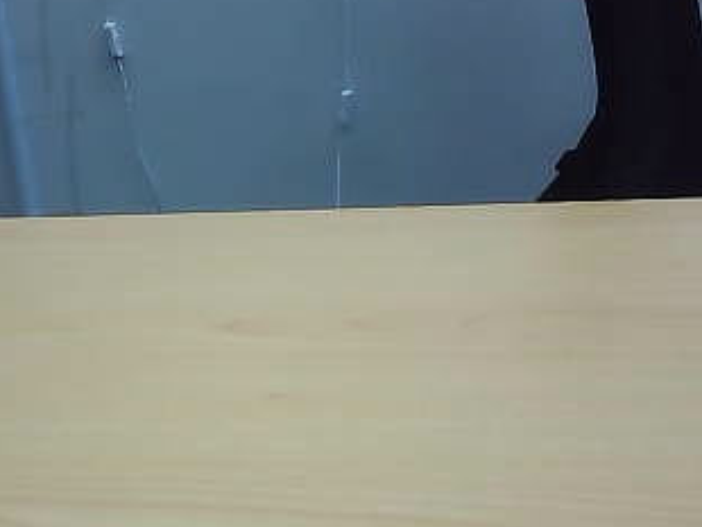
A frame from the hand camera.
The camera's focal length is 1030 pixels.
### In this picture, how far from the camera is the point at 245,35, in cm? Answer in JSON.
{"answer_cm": 194.9}

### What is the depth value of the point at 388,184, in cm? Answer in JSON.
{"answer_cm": 207.0}

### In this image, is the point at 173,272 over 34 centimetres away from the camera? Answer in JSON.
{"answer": true}

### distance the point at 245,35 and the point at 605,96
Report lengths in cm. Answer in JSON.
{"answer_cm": 76.5}

